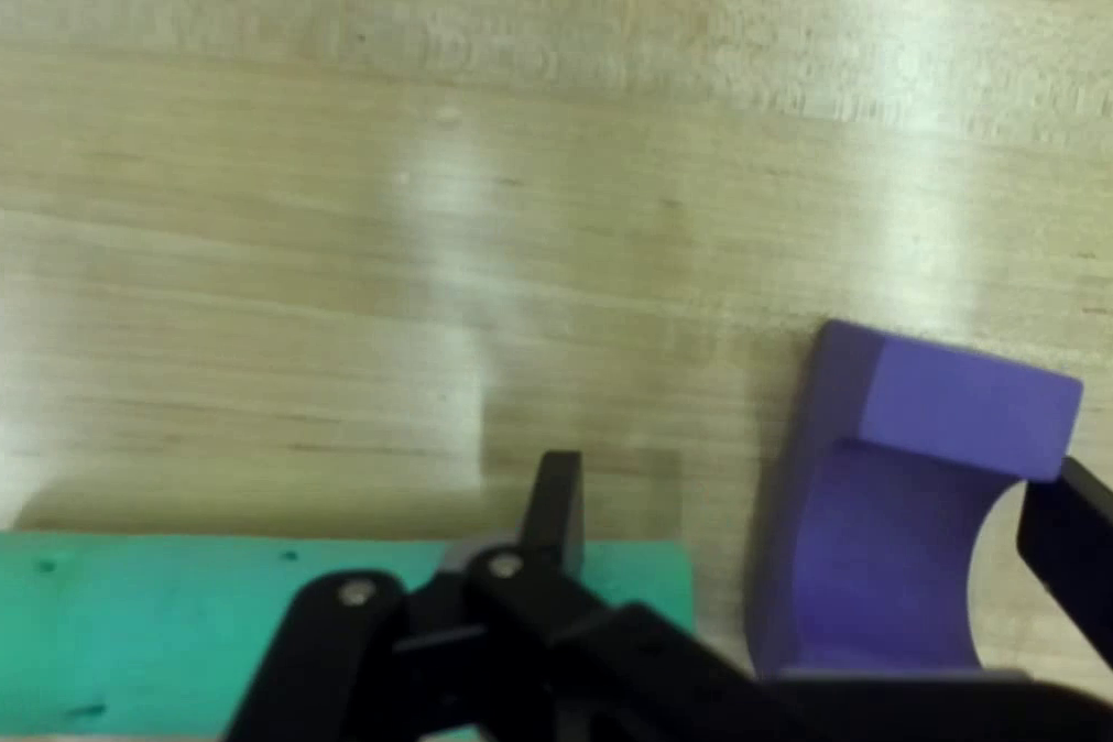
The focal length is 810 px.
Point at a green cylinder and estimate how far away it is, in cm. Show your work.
Location: (228, 637)
Endpoints: (199, 536), (199, 734)
Size in the image = 734 − 536 = 198 px
Physical size ≈ 3.7 cm
Distance = focal length × physical size / size in the image = 810 × 3.7 / 198 = 15.1 cm
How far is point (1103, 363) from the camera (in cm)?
18.1
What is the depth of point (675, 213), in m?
0.171
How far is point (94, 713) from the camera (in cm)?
14.8
